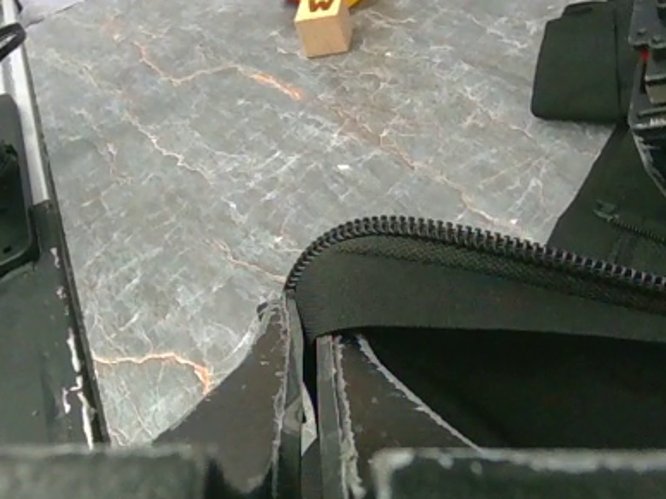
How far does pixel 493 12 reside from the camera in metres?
0.481

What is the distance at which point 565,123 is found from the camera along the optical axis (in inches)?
15.44

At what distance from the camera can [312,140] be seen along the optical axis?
0.439 metres

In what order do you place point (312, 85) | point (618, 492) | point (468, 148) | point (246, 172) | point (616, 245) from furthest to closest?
point (312, 85), point (246, 172), point (468, 148), point (616, 245), point (618, 492)

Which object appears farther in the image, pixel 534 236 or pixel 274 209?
pixel 274 209

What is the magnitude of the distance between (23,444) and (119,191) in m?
0.170

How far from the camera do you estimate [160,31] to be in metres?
0.584

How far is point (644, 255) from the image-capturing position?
1.046 feet

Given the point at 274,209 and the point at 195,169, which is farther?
the point at 195,169

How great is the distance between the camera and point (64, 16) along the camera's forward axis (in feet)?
2.141

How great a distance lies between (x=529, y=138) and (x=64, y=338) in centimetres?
26.3

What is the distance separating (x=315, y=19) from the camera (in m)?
0.480

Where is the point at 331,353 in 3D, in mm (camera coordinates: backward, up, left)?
(-113, -16, 0)

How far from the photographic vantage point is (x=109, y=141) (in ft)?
1.630

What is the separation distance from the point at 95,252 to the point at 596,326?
0.305 meters

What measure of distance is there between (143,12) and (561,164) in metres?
0.399

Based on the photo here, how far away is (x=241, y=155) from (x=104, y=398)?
16.9cm

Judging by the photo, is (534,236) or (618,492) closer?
(618,492)

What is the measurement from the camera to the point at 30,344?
382mm

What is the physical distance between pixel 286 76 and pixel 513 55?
0.147 meters

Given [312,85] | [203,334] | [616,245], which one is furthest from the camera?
[312,85]

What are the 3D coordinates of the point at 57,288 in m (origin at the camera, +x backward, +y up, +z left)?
(-0.408, -0.021, 0.152)

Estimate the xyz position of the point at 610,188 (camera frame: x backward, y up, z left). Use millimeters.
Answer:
(-349, 29, -130)
